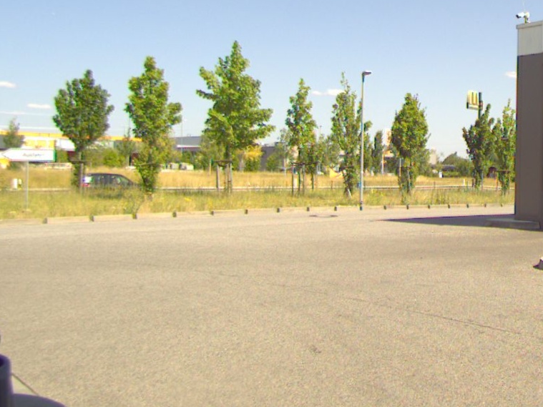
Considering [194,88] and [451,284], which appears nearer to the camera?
[451,284]

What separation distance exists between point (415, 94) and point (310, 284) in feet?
116

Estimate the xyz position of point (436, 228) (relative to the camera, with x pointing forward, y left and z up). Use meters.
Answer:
(14.00, -3.31, -0.50)

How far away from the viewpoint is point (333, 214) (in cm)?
1886

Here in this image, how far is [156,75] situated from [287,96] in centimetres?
897

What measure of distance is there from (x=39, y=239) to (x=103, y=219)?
436 cm

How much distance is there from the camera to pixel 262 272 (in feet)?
30.5

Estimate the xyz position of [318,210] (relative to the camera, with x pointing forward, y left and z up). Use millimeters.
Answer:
(20583, -1398, -199)

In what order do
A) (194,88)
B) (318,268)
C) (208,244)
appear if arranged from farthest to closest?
(194,88), (208,244), (318,268)

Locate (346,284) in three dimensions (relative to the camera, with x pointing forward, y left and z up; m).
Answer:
(8.39, -0.89, -0.92)

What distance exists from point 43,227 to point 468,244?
9015 mm

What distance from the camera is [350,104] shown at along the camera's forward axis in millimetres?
31650

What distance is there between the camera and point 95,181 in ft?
110

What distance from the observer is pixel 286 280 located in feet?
28.9

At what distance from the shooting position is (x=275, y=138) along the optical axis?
7903 cm

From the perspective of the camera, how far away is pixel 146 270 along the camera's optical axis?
9.75 meters

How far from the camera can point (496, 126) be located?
39.5m

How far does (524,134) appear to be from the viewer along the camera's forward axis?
1518 cm

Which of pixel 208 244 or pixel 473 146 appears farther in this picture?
pixel 473 146

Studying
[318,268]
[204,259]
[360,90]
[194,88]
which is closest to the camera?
[318,268]

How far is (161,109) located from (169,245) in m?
15.4

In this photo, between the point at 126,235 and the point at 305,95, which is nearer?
the point at 126,235

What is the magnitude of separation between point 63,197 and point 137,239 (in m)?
13.4
